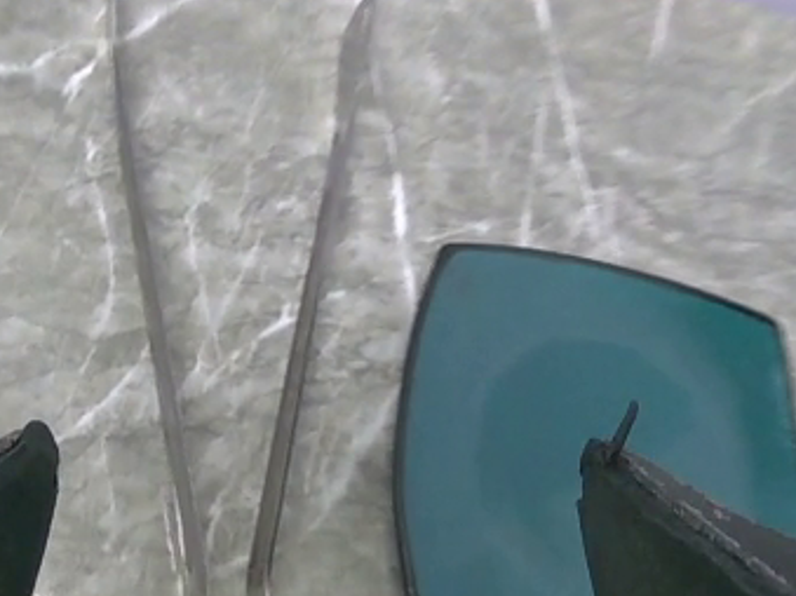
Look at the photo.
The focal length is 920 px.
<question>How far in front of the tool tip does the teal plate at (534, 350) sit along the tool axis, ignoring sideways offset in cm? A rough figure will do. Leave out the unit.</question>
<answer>16</answer>
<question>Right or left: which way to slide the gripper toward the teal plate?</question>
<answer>right</answer>
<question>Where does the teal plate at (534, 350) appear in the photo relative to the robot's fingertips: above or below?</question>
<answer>above</answer>
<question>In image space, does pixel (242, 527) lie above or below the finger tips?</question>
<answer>below</answer>
